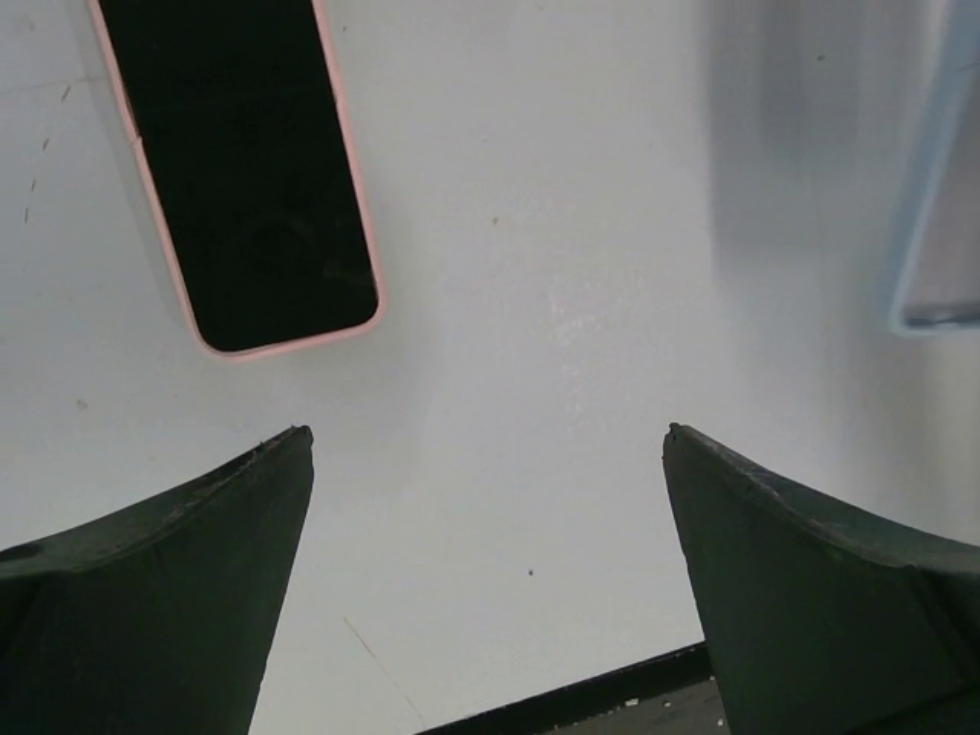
Query: Please determine the vector pointing from the gripper's fingertips to the phone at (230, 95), with components in centimeters along the camera axes (x right, y up, z forward).
Result: (-9.3, 11.7, 6.3)
